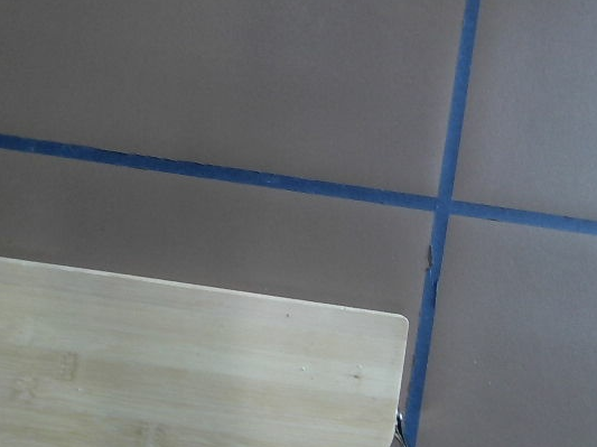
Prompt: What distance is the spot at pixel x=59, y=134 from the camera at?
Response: 359mm

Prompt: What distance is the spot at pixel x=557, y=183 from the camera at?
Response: 374mm

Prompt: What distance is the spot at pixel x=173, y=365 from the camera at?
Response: 342mm

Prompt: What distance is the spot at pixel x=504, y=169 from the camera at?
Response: 373mm

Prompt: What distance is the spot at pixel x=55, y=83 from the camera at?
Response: 360mm

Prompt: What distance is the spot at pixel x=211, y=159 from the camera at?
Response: 363mm

